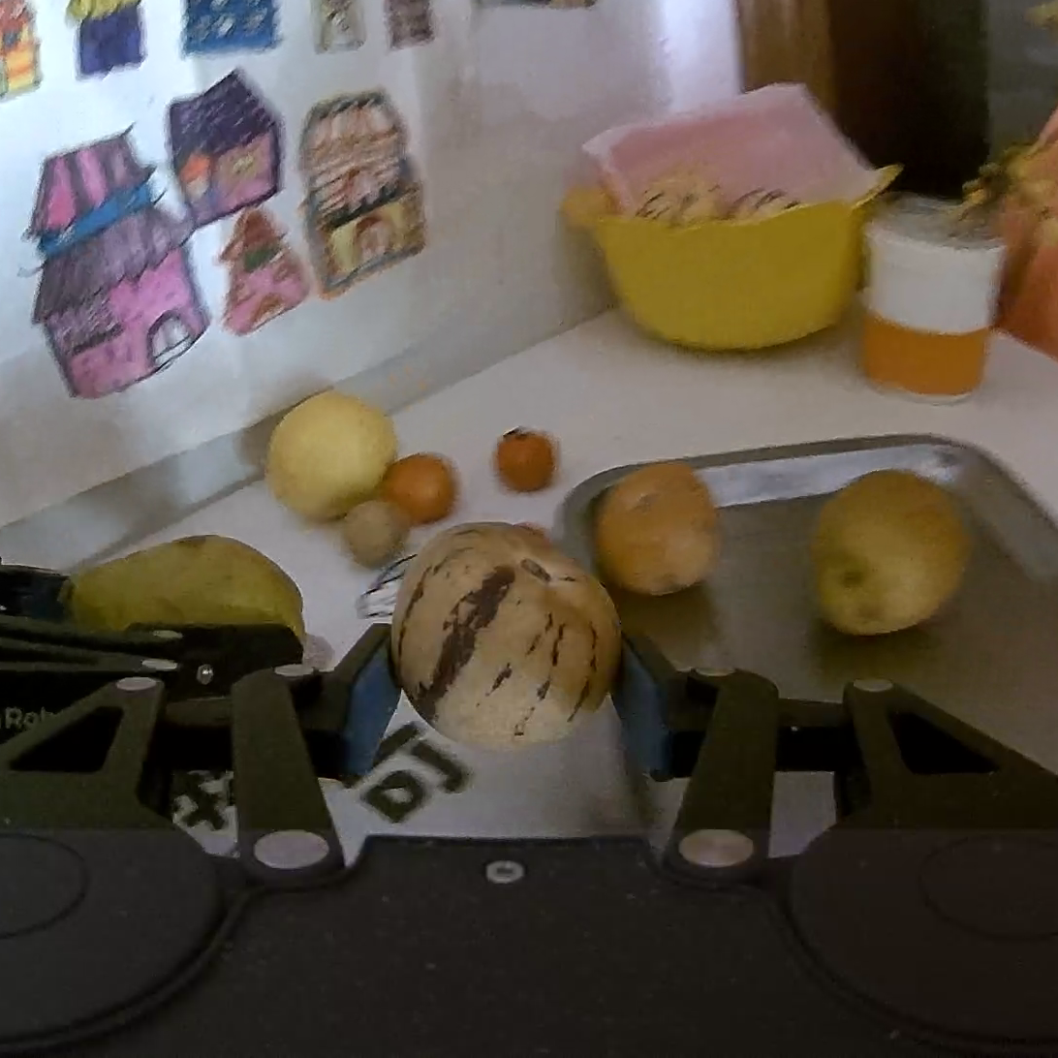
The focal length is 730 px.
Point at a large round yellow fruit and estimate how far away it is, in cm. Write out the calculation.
Position in the image: (332, 451)
Opposite edges: (295, 511), (360, 400)
Apparent size = √((360 − 295)² + (511 − 400)²) = 129 px
Real size ≈ 5.7 cm
Distance = focal length × real size / apparent size = 730 × 5.7 / 129 = 32.3 cm
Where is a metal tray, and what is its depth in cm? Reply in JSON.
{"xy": [1038, 653], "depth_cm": 19.5}
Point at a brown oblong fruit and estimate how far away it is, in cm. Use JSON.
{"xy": [505, 644], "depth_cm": 11.4}
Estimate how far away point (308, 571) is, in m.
0.29
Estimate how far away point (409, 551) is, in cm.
30.1
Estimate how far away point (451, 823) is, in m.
0.18
